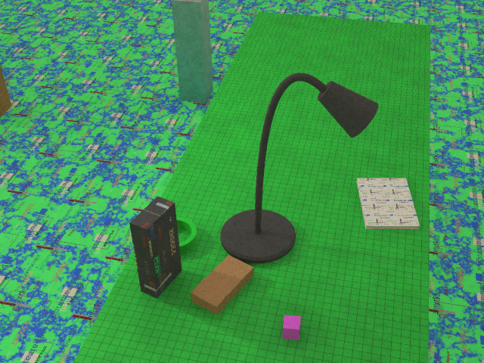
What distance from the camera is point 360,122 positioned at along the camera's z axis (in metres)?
1.09

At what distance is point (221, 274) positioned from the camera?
1245mm

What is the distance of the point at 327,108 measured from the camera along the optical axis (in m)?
1.11

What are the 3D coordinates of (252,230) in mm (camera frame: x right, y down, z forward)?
(22, 105, 1357)

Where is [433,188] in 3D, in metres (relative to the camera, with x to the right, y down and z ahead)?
(0.885, 0.033, 2.920)

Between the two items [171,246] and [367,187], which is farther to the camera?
[367,187]

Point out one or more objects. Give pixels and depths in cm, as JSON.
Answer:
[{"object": "box", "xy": [221, 284], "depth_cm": 122.4}, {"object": "book", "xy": [386, 203], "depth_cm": 143.1}]

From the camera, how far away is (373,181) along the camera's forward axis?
1.50 m

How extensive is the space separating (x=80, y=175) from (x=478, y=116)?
209.9cm

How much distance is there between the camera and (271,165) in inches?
61.70

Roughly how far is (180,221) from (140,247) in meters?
0.23

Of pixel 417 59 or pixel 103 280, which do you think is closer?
pixel 417 59

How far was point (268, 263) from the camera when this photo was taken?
1.30 m

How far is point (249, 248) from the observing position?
131.3cm

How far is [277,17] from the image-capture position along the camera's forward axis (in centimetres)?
227.2

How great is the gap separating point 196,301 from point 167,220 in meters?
0.17

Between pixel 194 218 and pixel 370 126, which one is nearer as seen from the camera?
pixel 194 218

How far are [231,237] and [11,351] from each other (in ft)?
4.24
